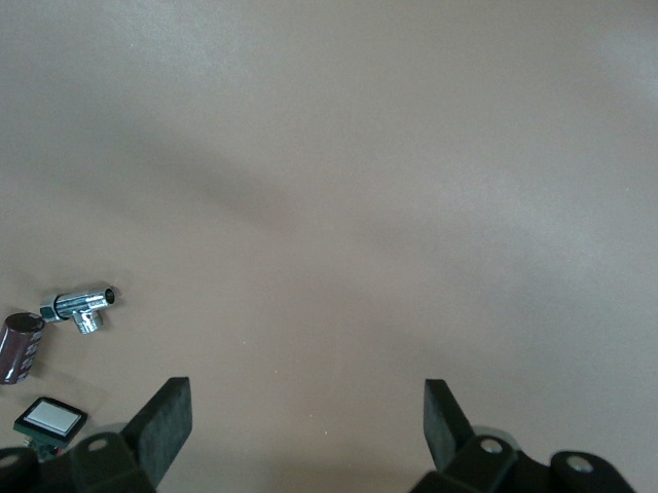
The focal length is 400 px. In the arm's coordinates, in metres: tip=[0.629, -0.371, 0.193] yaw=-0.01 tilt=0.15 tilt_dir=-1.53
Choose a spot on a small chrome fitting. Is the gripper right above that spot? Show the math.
Small chrome fitting: pixel (80, 306)
Going straight down, the gripper lands at: (318, 267)
Error right in the image ≈ -0.211 m
Error up in the image ≈ -0.028 m
Image right, in the arm's axes = (cos(yaw), sin(yaw)) = (cos(-0.01), sin(-0.01)) = (1.000, -0.010)
Image up, in the arm's axes = (-sin(yaw), cos(yaw)) = (0.010, 1.000)
Move = error right × image right + error up × image up = -0.211 × (1.000, -0.010) + (-0.028) × (0.010, 1.000) = (-0.211, -0.026) m
Target = tip + move = (0.629, -0.371) + (-0.211, -0.026) = (0.418, -0.397) m
Distance to move = √((-0.211)² + (-0.026)²) = 0.213 m
Lined up (within 0.02 m)? 0.213 ≥ 0.02, so no
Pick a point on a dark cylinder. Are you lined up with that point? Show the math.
Dark cylinder: pixel (19, 349)
Going straight down, the gripper lands at: (318, 267)
Error right in the image ≈ -0.272 m
Error up in the image ≈ -0.068 m
Image right, in the arm's axes = (cos(yaw), sin(yaw)) = (cos(-0.01), sin(-0.01)) = (1.000, -0.010)
Image up, in the arm's axes = (-sin(yaw), cos(yaw)) = (0.010, 1.000)
Move = error right × image right + error up × image up = -0.272 × (1.000, -0.010) + (-0.068) × (0.010, 1.000) = (-0.273, -0.065) m
Target = tip + move = (0.629, -0.371) + (-0.273, -0.065) = (0.356, -0.436) m
Distance to move = √((-0.273)² + (-0.065)²) = 0.281 m
Lined up (within 0.02 m)? 0.281 ≥ 0.02, so no
